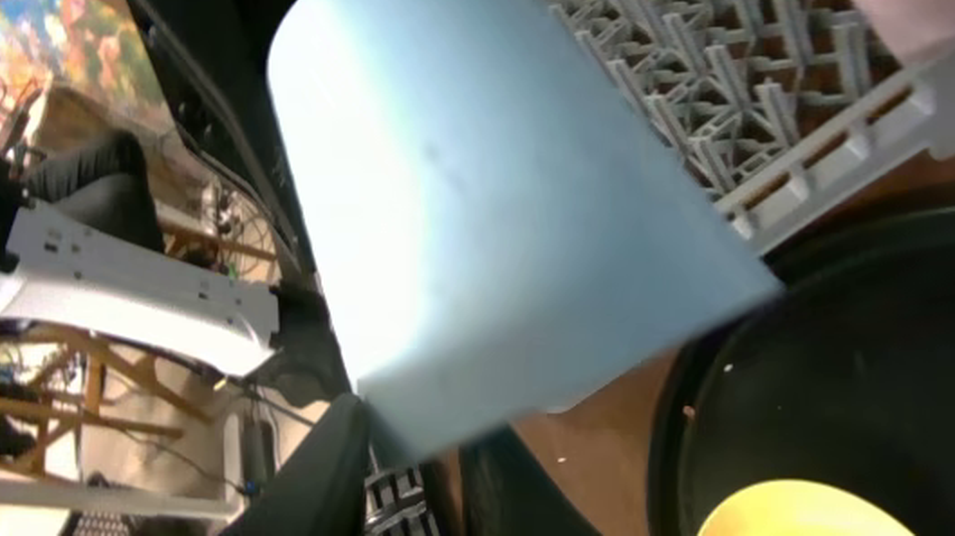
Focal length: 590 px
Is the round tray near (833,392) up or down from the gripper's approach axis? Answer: Down
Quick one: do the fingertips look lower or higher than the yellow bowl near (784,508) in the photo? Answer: Higher
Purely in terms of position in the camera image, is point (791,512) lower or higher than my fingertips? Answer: Lower
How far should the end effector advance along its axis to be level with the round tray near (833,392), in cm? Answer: 21.0 centimeters
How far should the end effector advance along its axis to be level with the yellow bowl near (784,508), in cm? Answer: 15.6 centimeters
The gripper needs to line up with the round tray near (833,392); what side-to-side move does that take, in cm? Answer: Right 26.0 centimeters
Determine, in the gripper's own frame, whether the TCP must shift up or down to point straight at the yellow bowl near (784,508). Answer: Down
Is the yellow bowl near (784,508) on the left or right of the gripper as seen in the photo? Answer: Right
